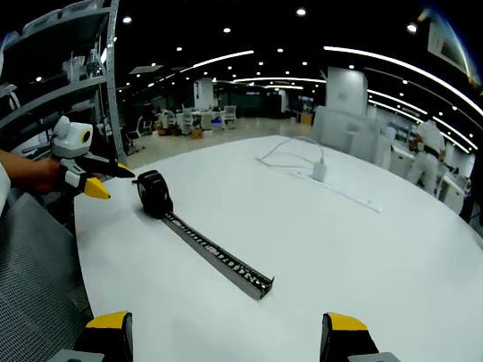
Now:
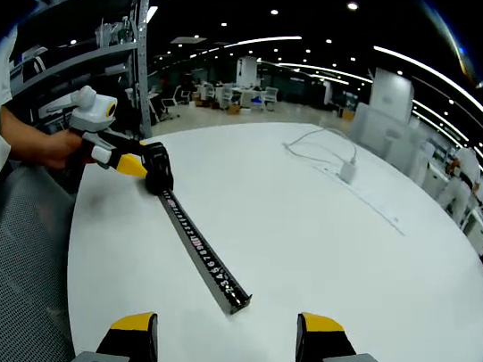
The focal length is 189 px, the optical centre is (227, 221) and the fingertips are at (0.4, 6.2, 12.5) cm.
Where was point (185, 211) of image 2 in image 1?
[191, 227]
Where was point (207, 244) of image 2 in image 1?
[222, 249]
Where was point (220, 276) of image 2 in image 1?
[242, 271]
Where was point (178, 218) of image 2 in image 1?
[188, 235]
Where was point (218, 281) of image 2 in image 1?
[242, 275]
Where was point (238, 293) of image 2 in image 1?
[261, 280]
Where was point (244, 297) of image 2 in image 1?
[267, 281]
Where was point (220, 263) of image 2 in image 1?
[239, 261]
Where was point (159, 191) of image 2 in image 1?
[161, 214]
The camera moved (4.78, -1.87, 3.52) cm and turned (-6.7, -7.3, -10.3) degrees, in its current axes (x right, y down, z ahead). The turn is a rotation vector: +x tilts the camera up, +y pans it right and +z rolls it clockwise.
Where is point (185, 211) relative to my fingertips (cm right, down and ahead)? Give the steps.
Match in image 1: (191, 227)
Lens distortion: small
Without the rotation = (191, 227) rotated by (6.7, 7.3, 10.3) degrees = (217, 201)
Shift in x = 217 - 185 = 32 px
Pixels from centre = 217 - 227 = -10 px
Depth = (focal length · move right - pixels from centre · move ahead) / shift = (189 · 4.78 - (-10) · 3.52) / 32 = (903.42 - (-35.2)) / 32 = 938.62 / 32 = 29.3 cm
Right of the camera = (x - centre x) · depth / focal length = (185 - 227) · 29.3 / 189 = -6.5 cm
Down from the camera = (y - centre y) · depth / focal length = (211 - 221) · 29.3 / 189 = -1.6 cm
Offset = (right, down, depth) - fingertips = (-6.5, -1.6, 29.3) - (0.4, 6.2, 12.5) = (-6.9, -7.8, 16.8) cm
If I closed now, would that point be between the fingertips? no
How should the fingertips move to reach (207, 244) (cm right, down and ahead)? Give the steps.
Match in image 1: (222, 249)
Lens distortion: small
Without the rotation = (222, 249) rotated by (6.7, 7.3, 10.3) degrees = (243, 228)
Shift in x = 243 - 207 = 36 px
Pixels from centre = 243 - 227 = 16 px
Depth = (focal length · move right - pixels from centre · move ahead) / shift = (189 · 4.78 - 16 · 3.52) / 36 = (903.42 - 56.32) / 36 = 847.1 / 36 = 23.5 cm
Right of the camera = (x - centre x) · depth / focal length = (207 - 227) · 23.5 / 189 = -2.5 cm
Down from the camera = (y - centre y) · depth / focal length = (244 - 221) · 23.5 / 189 = 2.9 cm
Offset = (right, down, depth) - fingertips = (-2.5, 2.9, 23.5) - (0.4, 6.2, 12.5) = (-2.9, -3.3, 11.0) cm
If I closed now, would that point be between the fingertips? no
